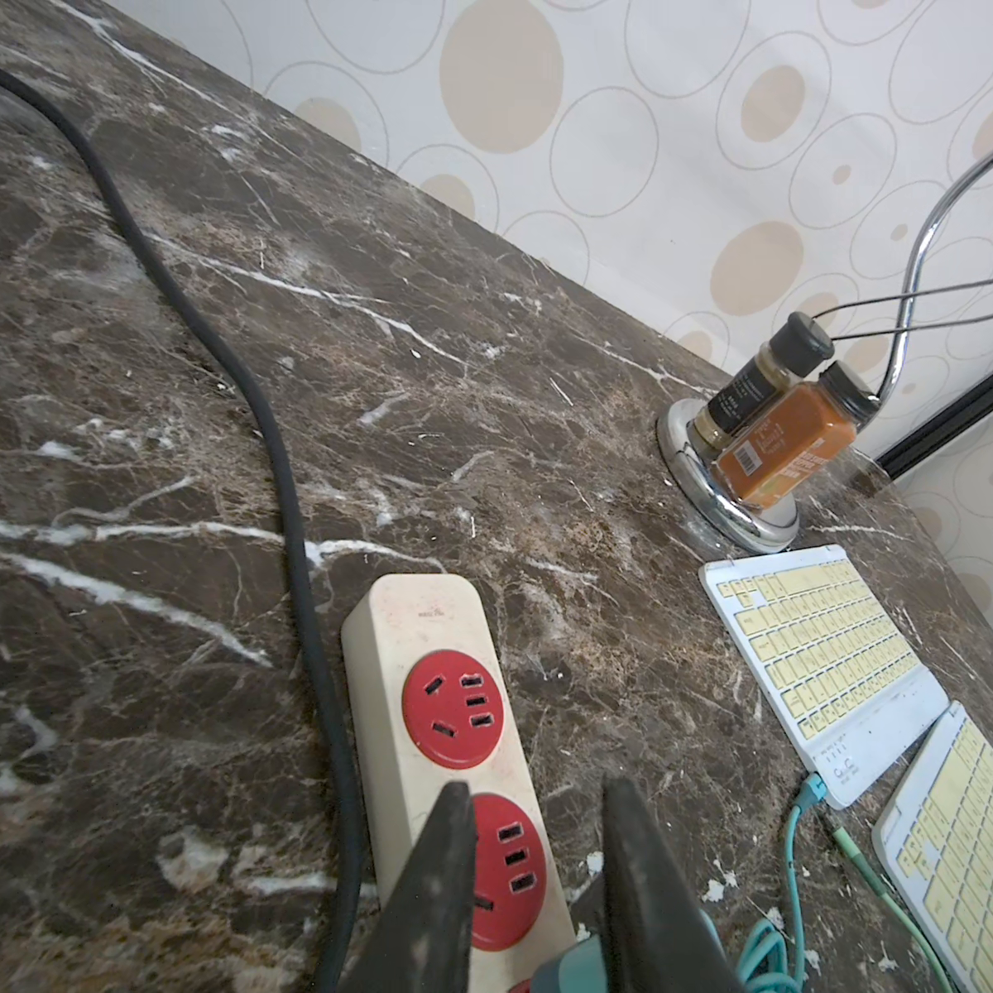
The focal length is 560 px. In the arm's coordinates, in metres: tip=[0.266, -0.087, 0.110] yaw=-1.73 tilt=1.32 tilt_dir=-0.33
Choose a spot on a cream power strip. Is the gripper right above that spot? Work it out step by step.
Cream power strip: pixel (434, 718)
Spot straight below the gripper: (337, 925)
Error right in the picture: about 0.010 m
Error up in the picture: about 0.048 m
Picture right, in the arm's axes = (cos(yaw), sin(yaw)) = (cos(-1.73), sin(-1.73)) = (-0.159, -0.987)
Picture up, in the arm's axes = (-sin(yaw), cos(yaw)) = (0.987, -0.159)
Move = error right * picture right + error up * picture up = 0.010 * (-0.159, -0.987) + 0.048 * (0.987, -0.159) = (0.046, -0.018) m
Goal = tip + move = (0.266, -0.087) + (0.046, -0.018) = (0.312, -0.105) m
Length of the move = sqrt(0.046^2 + (-0.018)^2) = 0.049 m
Lined up (within 0.02 m)? 0.049 >= 0.02, so no
